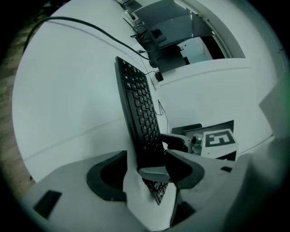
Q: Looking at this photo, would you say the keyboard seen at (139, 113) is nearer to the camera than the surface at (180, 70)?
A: yes
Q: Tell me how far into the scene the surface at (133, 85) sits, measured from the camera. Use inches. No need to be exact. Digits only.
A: 6
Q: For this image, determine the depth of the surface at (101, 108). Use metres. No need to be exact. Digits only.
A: 0.09
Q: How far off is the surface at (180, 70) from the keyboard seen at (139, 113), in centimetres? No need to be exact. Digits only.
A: 58
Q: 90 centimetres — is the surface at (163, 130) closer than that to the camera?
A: yes
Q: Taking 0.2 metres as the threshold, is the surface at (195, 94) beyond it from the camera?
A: yes
